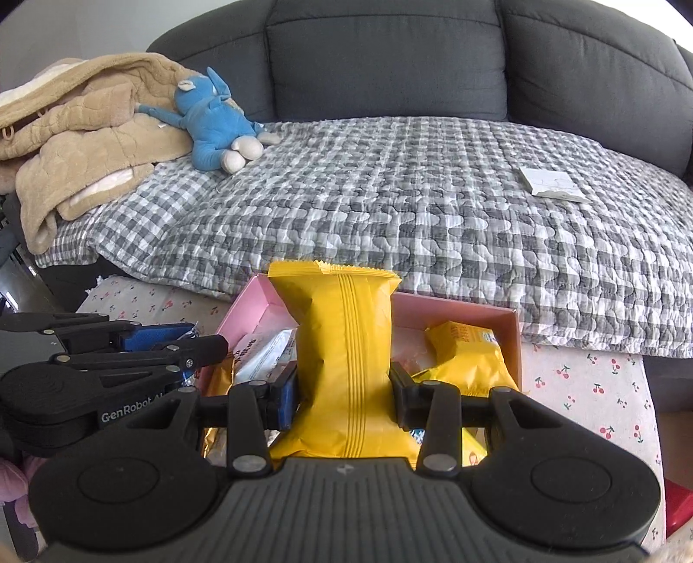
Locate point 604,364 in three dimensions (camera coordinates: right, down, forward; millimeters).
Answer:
(264, 70, 241)

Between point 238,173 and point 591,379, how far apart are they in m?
0.584

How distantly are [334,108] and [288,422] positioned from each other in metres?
0.718

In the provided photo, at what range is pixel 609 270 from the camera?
246 mm

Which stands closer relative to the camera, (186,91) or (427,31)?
(427,31)

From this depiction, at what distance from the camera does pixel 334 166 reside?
0.467 m

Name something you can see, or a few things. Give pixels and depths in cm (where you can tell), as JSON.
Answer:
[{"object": "white packet", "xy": [264, 351], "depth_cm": 25.5}, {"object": "yellow packet", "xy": [470, 357], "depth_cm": 19.5}, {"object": "tall yellow snack bag", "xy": [347, 342], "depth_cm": 12.0}, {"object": "beige blanket", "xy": [78, 130]}]

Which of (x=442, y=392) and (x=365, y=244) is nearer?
(x=442, y=392)

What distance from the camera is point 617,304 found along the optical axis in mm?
236

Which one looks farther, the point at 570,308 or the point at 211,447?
the point at 570,308

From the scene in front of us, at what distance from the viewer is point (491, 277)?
27.8 centimetres

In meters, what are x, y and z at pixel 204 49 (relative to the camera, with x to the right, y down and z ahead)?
(-0.402, -0.705, 0.662)

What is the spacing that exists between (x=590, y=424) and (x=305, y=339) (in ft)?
0.862

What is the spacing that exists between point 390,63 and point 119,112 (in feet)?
2.154

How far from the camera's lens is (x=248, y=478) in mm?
53

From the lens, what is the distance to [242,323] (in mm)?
300

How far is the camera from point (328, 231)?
0.341 metres

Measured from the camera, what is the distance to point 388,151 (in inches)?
19.31
